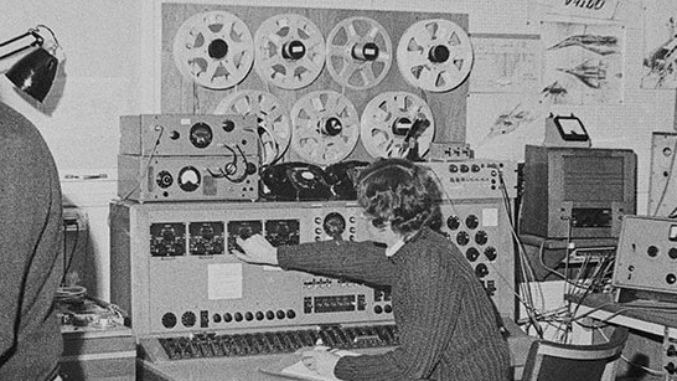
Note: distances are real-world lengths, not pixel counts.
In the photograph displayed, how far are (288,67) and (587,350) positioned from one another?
189cm

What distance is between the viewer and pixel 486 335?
4.42 m

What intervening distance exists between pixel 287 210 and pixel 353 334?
1.65 ft

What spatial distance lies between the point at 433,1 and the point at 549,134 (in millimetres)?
746

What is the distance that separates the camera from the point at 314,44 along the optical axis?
5.45 m

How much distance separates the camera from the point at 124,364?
4477 mm

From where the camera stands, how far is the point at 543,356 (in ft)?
13.1

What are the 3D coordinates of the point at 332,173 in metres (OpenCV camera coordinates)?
(-0.02, -0.06, 5.27)

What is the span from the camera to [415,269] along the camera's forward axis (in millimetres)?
4394

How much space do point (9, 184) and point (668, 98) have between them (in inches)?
166

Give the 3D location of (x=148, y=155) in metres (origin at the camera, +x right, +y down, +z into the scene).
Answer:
(-0.66, -0.12, 4.91)

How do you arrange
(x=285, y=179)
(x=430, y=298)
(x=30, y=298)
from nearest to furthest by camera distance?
(x=30, y=298) → (x=430, y=298) → (x=285, y=179)

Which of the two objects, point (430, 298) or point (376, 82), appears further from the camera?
point (376, 82)

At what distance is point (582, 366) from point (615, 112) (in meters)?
2.29

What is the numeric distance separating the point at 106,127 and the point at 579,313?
205 centimetres

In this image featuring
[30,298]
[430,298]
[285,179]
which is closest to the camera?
[30,298]

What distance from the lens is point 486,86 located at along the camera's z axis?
5847 millimetres

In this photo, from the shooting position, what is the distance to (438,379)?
4390mm

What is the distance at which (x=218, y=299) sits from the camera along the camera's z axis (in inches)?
197

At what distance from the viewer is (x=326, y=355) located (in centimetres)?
449

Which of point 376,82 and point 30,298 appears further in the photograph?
point 376,82

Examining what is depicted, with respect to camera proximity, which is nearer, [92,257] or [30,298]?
[30,298]

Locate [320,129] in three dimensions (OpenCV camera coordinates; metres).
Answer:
(-0.07, -0.23, 5.49)
